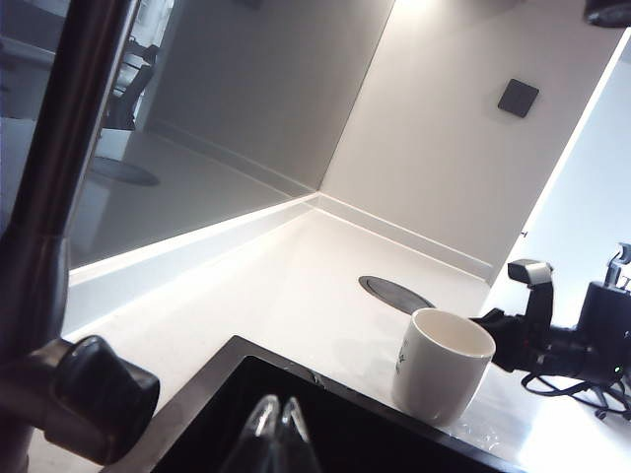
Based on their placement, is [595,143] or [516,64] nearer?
[516,64]

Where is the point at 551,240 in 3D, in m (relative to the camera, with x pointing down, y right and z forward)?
(0.026, 1.796, 3.547)

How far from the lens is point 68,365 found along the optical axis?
13.8 centimetres

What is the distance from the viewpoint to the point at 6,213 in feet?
0.97

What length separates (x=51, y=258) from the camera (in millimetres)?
206

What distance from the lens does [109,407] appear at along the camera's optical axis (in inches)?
6.89

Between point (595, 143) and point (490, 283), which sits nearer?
point (490, 283)

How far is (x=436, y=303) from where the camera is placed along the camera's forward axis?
0.89 metres

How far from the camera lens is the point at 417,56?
1.25 meters

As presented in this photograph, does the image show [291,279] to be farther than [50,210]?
Yes

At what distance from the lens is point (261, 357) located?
45.5 cm

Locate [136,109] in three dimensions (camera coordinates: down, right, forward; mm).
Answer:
(-112, -164, 393)

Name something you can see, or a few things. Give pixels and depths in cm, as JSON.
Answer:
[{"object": "mug", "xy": [444, 369], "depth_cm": 44.3}, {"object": "dark basin", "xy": [325, 424], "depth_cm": 44.3}, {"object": "round dark cover", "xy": [394, 294], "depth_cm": 83.8}, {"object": "dark wall plate", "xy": [517, 98], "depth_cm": 121.7}]

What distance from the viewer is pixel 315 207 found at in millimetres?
1366

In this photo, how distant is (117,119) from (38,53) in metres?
0.11

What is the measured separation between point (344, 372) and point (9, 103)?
384mm

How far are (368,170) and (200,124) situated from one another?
33.69 inches

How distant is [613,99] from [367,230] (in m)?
2.99
